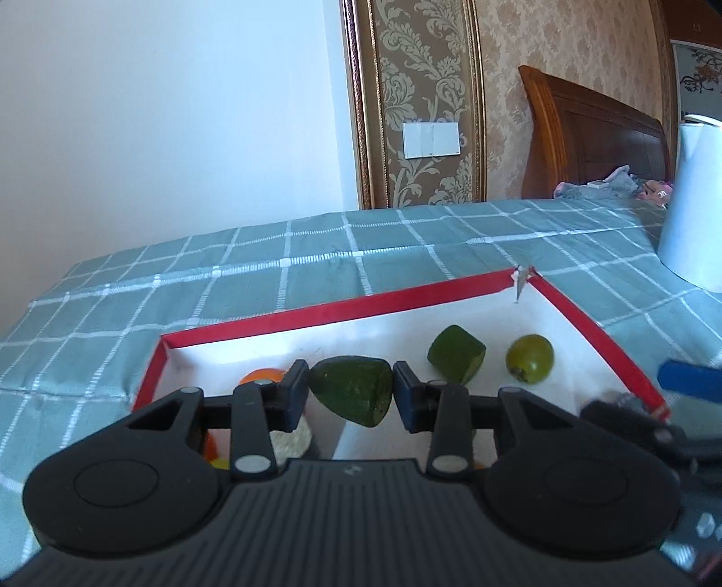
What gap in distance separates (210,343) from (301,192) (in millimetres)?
618

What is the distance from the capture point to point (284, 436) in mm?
150

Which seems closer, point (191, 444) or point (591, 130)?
point (191, 444)

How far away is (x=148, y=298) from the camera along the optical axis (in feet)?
1.192

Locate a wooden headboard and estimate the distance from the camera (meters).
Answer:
(587,136), 0.953 meters

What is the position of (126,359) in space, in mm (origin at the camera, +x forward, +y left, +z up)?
(262, 214, -70)

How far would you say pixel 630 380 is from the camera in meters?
0.160

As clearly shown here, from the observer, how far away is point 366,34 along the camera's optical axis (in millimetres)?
601

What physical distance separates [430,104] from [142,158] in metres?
0.702

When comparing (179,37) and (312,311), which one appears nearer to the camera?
(312,311)

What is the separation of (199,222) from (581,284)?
762mm

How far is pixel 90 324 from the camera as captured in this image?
0.319 m

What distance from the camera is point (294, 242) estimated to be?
47.1cm

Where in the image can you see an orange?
(264,376)

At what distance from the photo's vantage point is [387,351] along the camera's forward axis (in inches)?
9.90

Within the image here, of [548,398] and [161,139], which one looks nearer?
[548,398]

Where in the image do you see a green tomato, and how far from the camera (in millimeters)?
[530, 365], 193 millimeters

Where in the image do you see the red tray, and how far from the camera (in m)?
(343, 312), 0.261 m

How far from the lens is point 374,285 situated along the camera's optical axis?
354 millimetres

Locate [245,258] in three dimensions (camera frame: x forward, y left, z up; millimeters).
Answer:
(438, 143, 37)

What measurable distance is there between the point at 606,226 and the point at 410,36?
61.5cm

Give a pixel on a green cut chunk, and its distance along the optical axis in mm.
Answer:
(456, 361), 207 mm
